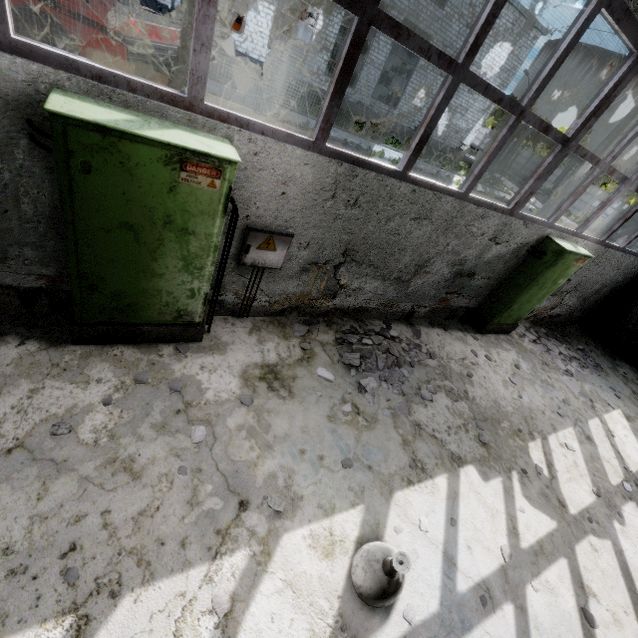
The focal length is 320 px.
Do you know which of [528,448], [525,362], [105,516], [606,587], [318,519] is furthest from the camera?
[525,362]

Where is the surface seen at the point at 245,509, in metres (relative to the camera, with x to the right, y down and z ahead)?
(-0.73, 1.89, 3.16)

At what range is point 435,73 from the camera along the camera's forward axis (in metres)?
26.5

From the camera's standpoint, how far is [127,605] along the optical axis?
2.41 meters

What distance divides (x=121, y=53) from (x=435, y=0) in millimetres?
30631

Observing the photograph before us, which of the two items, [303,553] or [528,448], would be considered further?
[528,448]

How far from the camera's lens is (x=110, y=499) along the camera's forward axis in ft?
9.21

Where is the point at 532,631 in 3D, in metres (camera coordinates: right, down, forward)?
(2.27, 3.32, 3.39)

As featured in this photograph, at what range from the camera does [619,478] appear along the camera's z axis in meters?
5.85

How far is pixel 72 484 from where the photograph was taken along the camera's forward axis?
2.78 meters

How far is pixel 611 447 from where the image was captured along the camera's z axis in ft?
21.2

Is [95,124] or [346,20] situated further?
[346,20]

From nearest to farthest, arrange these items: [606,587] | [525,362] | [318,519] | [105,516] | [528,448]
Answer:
1. [105,516]
2. [318,519]
3. [606,587]
4. [528,448]
5. [525,362]

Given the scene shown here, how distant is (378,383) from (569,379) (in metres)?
5.90

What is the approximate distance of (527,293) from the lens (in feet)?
23.3

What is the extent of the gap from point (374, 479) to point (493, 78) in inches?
1470

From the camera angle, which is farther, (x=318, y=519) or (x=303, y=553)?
(x=318, y=519)

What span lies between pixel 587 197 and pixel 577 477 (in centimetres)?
4672

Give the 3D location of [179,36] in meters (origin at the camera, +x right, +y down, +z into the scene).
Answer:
(-2.89, -5.88, 6.63)

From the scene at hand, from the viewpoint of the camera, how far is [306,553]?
309 centimetres

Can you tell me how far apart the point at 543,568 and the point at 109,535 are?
489 cm

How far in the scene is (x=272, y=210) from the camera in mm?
3881

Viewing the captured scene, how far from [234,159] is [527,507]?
580 cm
